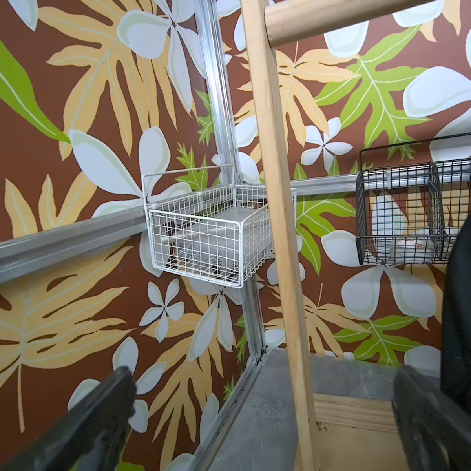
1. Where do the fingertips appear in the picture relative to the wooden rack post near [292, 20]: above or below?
Below.
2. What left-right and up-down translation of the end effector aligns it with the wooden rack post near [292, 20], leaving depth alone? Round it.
Right by 2 cm, up by 14 cm.
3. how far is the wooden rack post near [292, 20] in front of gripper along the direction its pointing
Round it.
About 21 cm.
